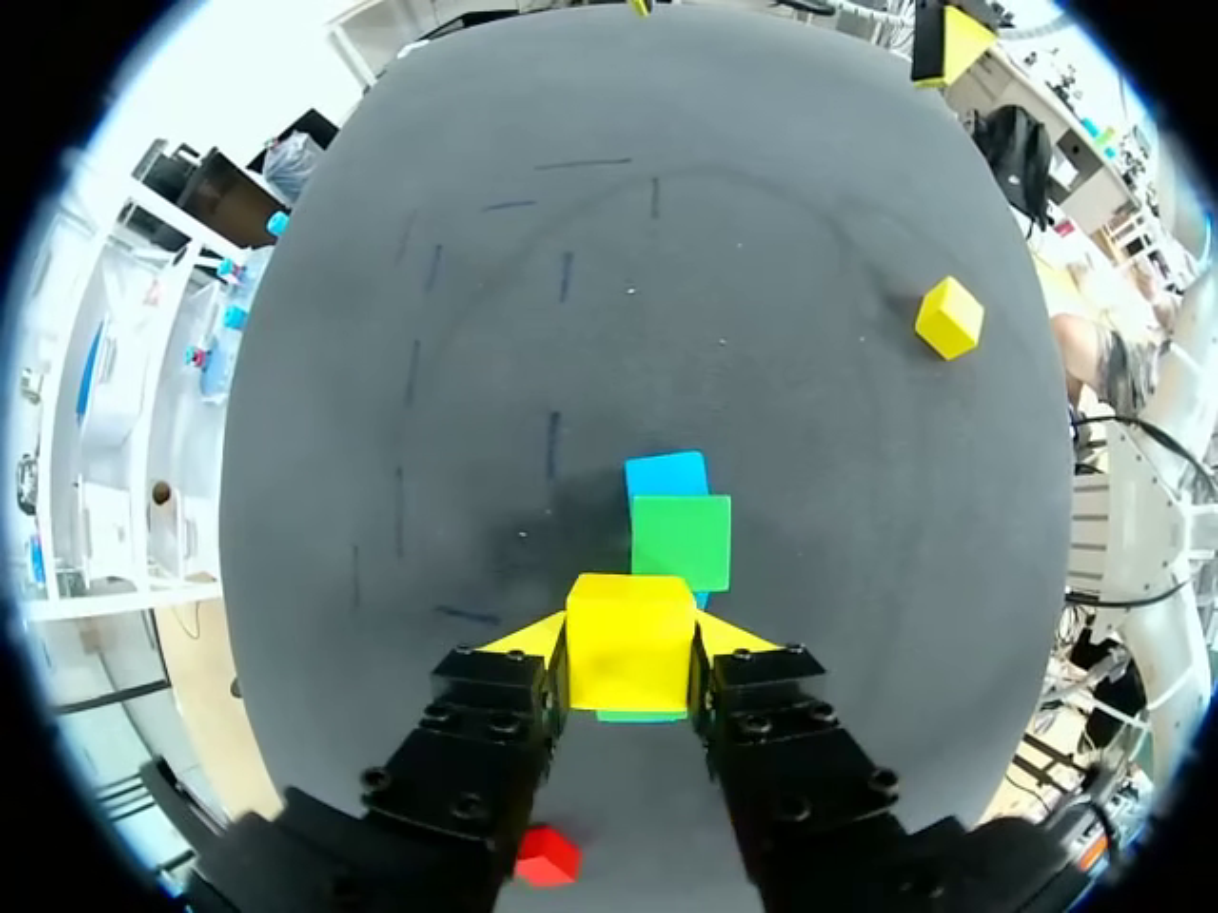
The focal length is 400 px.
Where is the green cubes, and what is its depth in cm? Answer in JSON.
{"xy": [684, 541], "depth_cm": 11.9}
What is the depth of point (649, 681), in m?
0.090
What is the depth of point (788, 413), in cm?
18.0
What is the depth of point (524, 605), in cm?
17.9
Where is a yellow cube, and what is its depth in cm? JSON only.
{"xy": [632, 628], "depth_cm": 9.1}
